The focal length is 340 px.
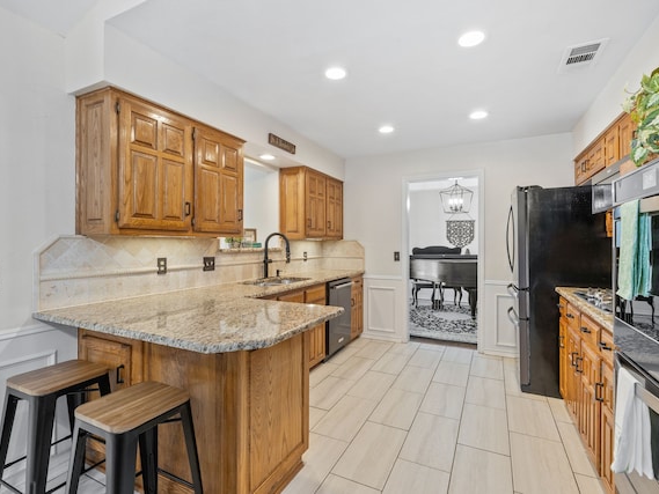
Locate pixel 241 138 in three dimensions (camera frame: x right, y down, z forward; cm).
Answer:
(-75, -93, 285)

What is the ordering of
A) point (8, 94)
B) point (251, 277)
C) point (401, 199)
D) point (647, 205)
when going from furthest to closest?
1. point (401, 199)
2. point (251, 277)
3. point (8, 94)
4. point (647, 205)

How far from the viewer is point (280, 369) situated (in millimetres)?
1718

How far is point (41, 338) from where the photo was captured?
6.10 feet

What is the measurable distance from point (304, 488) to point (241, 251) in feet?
6.94

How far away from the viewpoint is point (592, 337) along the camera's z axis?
1.88 m

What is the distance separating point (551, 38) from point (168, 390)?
281 cm

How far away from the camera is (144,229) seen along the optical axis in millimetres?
2095

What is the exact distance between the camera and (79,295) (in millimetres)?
2037

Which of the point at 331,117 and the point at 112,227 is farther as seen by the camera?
the point at 331,117

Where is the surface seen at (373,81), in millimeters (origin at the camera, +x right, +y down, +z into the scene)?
(330, -1245, 2521)

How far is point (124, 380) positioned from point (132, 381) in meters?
0.06

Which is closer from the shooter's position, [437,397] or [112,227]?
[112,227]

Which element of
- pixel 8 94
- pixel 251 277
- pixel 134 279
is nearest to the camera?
pixel 8 94

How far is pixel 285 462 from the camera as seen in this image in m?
1.78

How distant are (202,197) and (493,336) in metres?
3.55

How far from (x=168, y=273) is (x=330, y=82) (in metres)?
1.93

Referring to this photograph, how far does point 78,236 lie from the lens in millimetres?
2042

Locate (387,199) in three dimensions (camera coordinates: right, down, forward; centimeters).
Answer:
(79, -65, 458)

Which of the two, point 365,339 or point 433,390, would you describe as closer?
point 433,390

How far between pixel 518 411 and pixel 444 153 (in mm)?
2949

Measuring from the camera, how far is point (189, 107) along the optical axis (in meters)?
2.34

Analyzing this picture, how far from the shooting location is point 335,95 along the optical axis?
9.09 ft
